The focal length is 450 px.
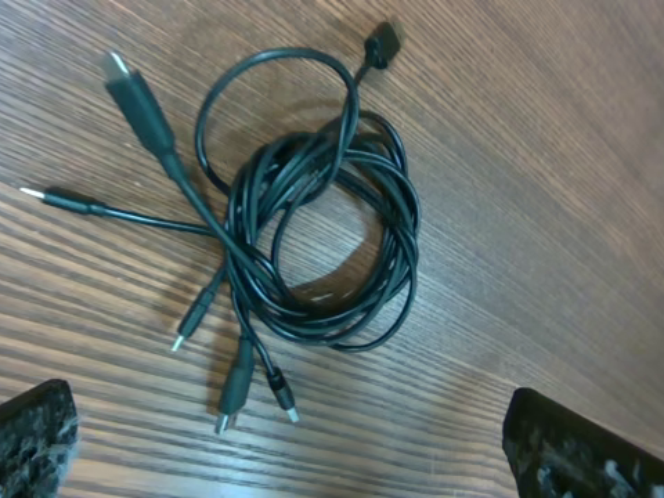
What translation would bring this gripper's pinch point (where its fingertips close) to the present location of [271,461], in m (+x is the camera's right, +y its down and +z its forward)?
(-0.023, 0.078, 0.139)

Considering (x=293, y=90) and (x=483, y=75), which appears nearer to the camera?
(x=293, y=90)

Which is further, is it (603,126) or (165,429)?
(603,126)

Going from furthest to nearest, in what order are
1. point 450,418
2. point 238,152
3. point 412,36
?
point 450,418
point 412,36
point 238,152

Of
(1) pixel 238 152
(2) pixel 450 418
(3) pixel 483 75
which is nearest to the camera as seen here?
(1) pixel 238 152

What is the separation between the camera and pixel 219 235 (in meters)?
0.163

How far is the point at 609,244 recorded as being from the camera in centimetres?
34.0

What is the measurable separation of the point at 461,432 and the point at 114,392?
0.732ft

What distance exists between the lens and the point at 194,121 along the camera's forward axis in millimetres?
179

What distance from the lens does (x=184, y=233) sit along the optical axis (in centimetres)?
18.6

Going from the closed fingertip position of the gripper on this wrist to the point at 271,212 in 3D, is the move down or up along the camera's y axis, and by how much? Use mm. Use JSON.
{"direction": "up", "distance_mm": 49}

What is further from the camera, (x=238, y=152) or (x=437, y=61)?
(x=437, y=61)

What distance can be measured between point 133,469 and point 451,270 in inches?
7.71

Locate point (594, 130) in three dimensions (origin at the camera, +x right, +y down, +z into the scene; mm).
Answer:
(169, -77, 303)

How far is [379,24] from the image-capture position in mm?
209

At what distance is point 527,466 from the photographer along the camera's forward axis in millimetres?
91

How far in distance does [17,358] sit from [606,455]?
18.9cm

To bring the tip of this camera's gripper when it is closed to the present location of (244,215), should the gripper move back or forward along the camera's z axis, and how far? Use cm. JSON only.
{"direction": "forward", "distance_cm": 8.2}

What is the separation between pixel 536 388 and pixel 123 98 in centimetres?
32.7

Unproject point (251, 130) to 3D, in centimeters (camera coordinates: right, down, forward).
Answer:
(-3.5, -5.1, 19.2)

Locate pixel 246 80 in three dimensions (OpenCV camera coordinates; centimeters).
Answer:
(-3.6, -7.1, 18.6)

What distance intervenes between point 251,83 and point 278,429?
0.170m

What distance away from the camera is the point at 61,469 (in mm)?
87

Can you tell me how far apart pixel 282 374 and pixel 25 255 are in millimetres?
128

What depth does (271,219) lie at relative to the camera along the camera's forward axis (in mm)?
204

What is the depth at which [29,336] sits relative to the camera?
165 mm

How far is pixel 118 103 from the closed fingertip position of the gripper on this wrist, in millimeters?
99
